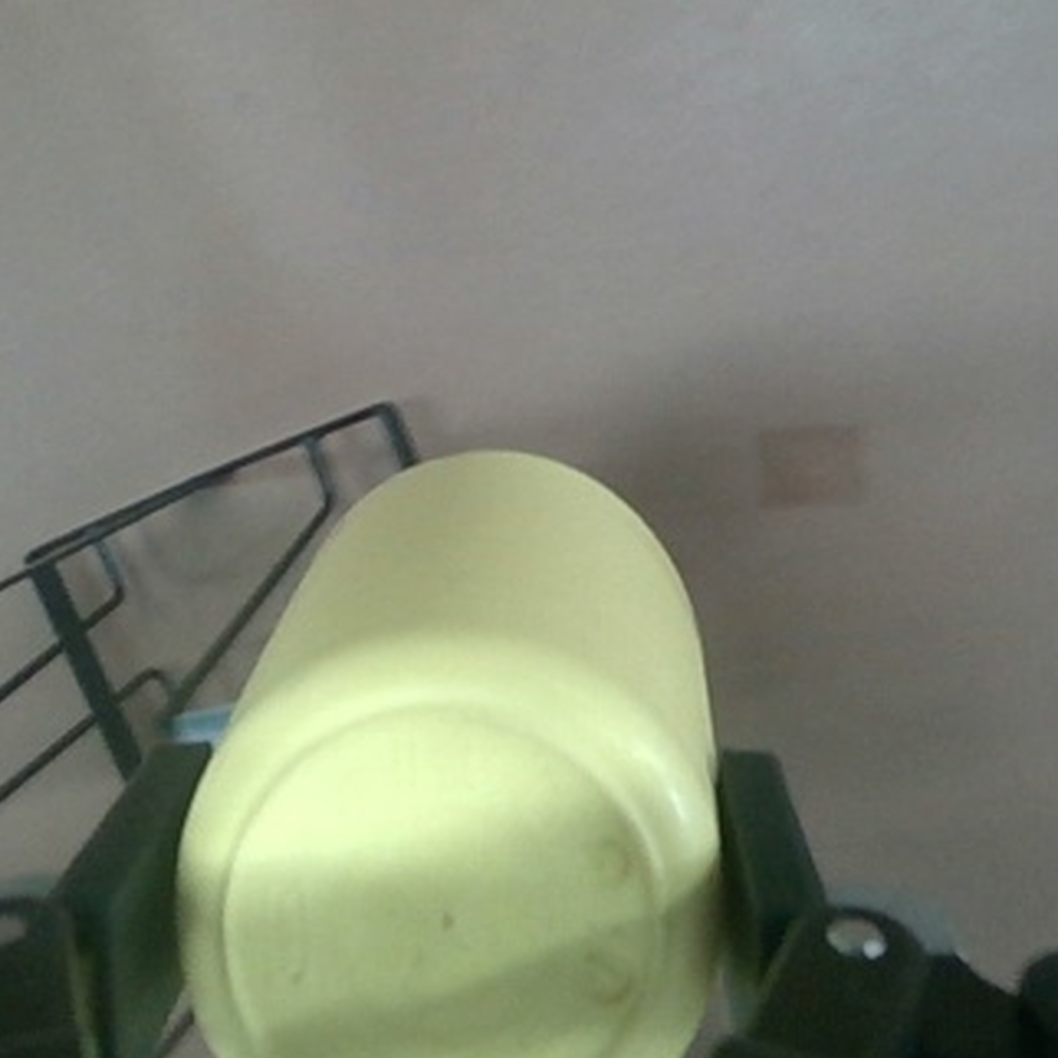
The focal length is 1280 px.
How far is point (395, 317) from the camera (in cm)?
38.4
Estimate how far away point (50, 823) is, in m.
0.42
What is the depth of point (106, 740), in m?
0.40
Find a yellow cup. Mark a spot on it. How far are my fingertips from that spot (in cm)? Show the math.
Where the fingertips would meet: at (473, 809), depth ≈ 16.4 cm
Yellow cup: at (451, 865), depth ≈ 12.8 cm
Forward = object depth - fingertip depth = 12.8 - 16.4 = -3.6 cm
Right of the fingertips ≈ 0.0 cm
Down from the fingertips ≈ -0.8 cm
Distance = √(forward² + right² + down²) = √((-3.6)² + 0.0² + (-0.8)²) = 3.7 cm
